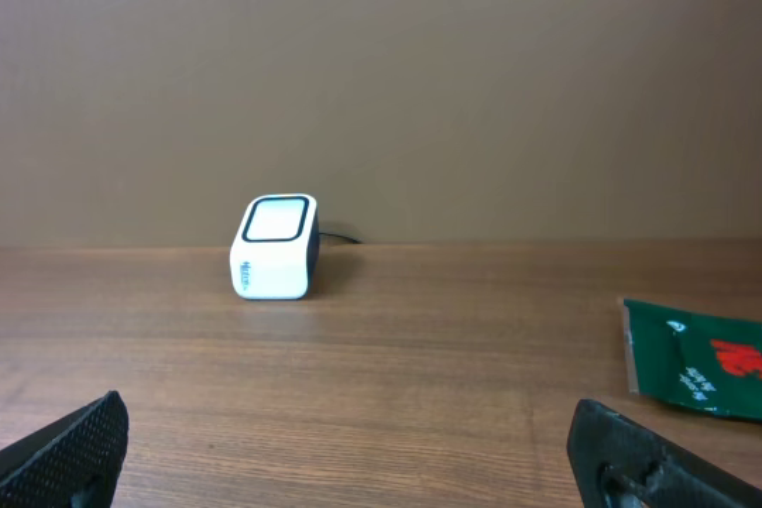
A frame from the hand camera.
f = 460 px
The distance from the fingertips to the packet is thirty-eight centimetres.
